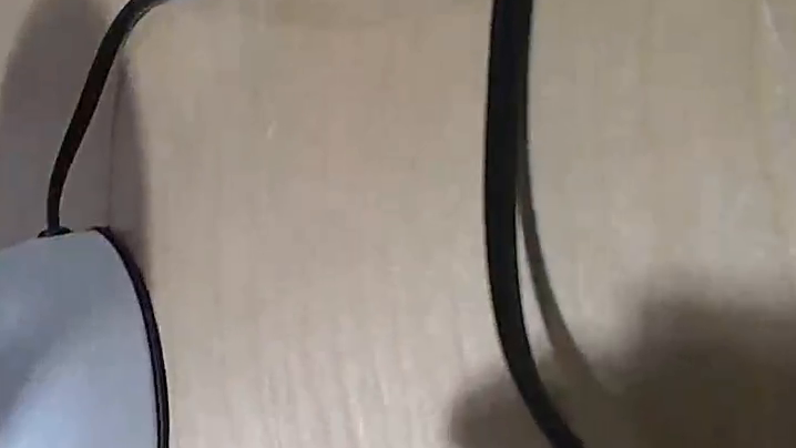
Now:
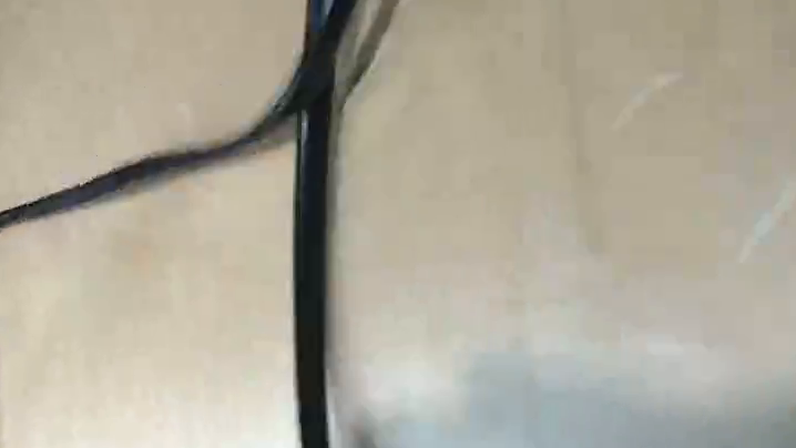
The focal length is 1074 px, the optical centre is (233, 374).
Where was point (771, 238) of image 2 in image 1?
out of view
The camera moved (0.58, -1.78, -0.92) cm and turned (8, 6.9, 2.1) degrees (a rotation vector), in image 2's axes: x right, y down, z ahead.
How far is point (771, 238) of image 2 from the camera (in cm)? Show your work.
In image 1: out of view, so can't triangulate
Depth by eye ≈ 10.8 cm
